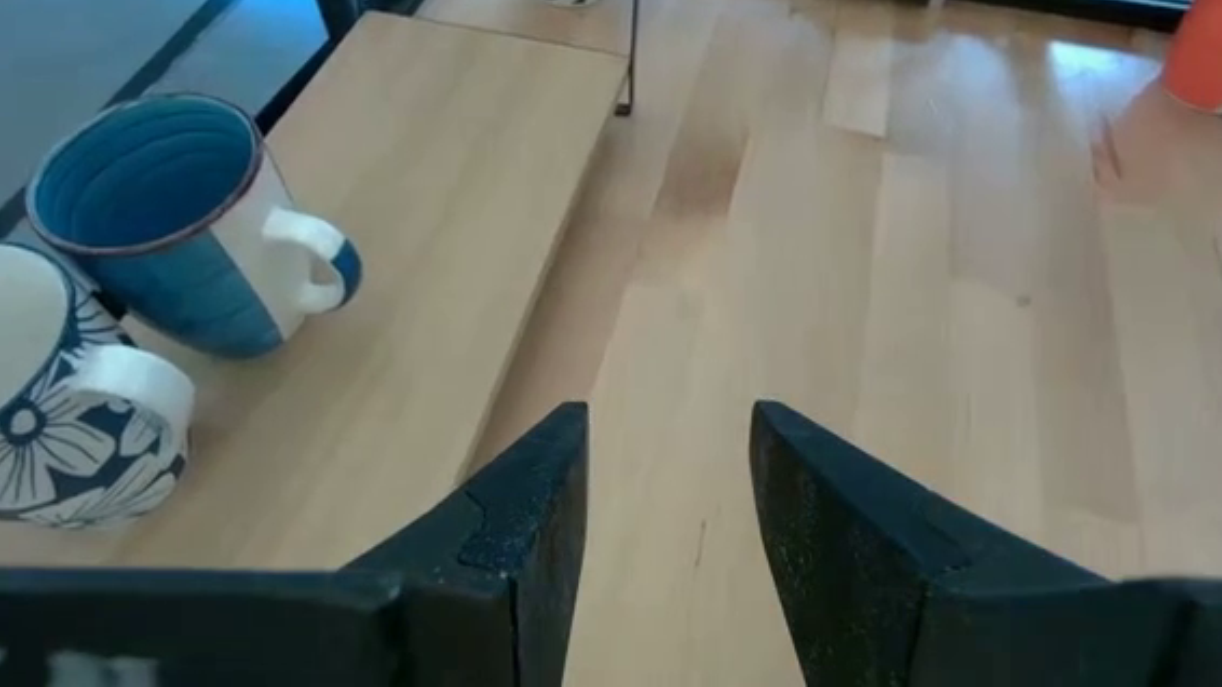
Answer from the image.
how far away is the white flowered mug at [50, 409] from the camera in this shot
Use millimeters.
224 millimeters

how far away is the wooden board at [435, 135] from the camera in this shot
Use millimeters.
428 millimeters

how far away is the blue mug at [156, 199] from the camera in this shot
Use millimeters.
309 millimeters

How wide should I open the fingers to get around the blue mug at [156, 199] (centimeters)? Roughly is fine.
8 centimeters

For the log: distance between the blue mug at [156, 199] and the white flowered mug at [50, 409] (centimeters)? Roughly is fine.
12 centimeters

